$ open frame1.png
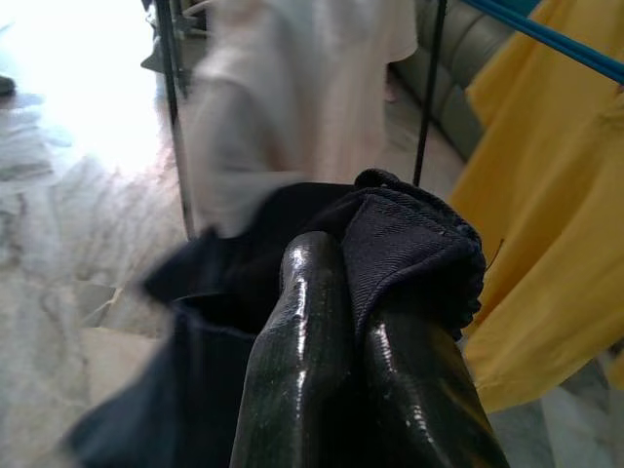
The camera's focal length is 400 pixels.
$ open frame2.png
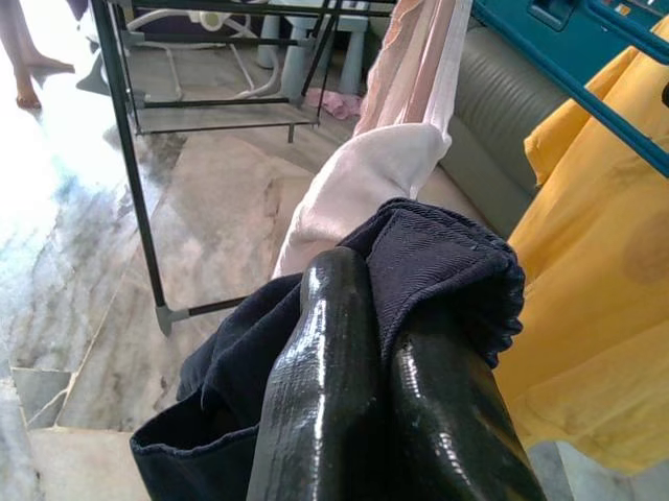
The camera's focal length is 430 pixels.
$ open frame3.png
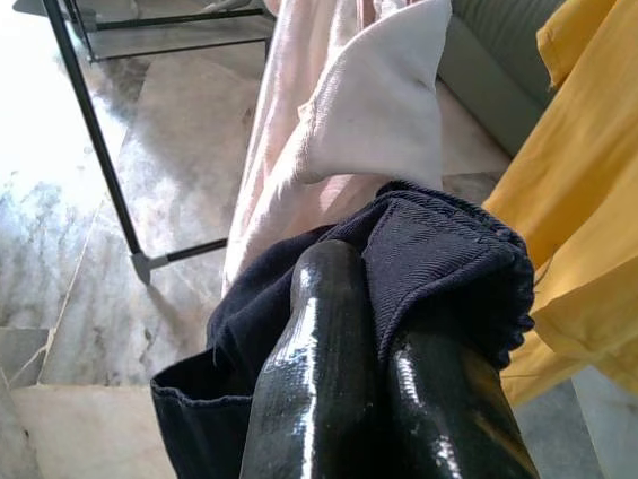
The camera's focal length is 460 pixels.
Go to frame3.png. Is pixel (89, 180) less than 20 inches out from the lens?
No
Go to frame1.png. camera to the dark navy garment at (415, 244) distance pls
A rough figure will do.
3 inches
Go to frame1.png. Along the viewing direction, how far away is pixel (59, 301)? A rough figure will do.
33 inches
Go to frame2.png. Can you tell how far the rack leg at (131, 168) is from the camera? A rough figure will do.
27 inches
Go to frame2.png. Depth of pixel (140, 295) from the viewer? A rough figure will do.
36 inches
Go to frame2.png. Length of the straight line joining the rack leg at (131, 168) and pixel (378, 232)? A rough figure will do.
27 inches
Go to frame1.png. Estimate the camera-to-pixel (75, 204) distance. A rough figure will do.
40 inches
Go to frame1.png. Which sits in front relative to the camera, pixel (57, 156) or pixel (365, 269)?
Pixel (365, 269)
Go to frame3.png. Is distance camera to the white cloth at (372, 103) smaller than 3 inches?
No
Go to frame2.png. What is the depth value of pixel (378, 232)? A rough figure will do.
4 inches
